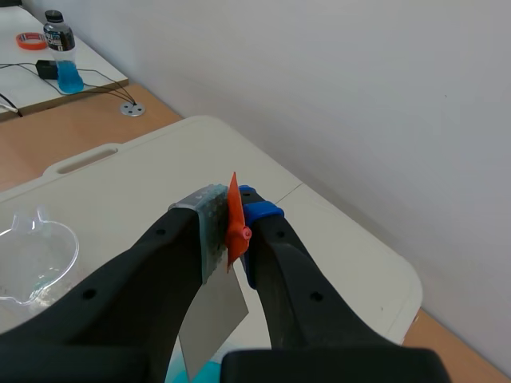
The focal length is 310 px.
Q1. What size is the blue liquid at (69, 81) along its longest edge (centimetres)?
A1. Somewhere around 9.2 centimetres.

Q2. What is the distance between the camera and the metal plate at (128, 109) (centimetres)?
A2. That's 96.2 centimetres.

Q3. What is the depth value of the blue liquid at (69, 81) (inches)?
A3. Depth: 36.8 inches.

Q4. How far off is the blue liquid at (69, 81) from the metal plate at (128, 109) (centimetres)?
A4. I'd say 18.9 centimetres.

